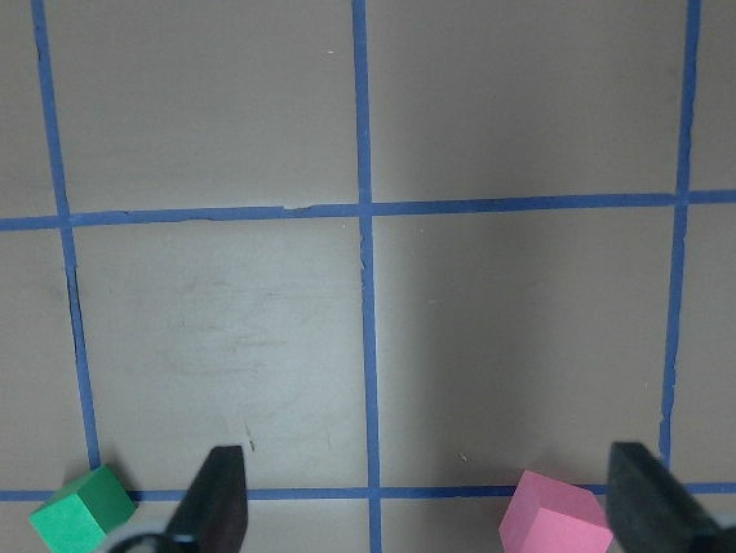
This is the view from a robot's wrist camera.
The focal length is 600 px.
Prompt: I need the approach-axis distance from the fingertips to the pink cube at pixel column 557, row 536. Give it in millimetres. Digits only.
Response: 256

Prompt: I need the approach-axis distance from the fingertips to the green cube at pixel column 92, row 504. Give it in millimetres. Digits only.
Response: 281

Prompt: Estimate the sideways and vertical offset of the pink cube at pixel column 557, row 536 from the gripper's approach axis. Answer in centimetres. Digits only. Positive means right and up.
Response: +11.2, -18.5

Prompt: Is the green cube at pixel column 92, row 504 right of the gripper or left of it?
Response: left

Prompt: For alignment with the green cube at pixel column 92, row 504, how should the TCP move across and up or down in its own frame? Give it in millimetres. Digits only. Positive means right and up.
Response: -247, -178

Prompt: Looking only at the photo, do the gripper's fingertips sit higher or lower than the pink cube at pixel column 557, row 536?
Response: higher

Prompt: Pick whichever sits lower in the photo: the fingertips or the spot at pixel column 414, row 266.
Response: the fingertips

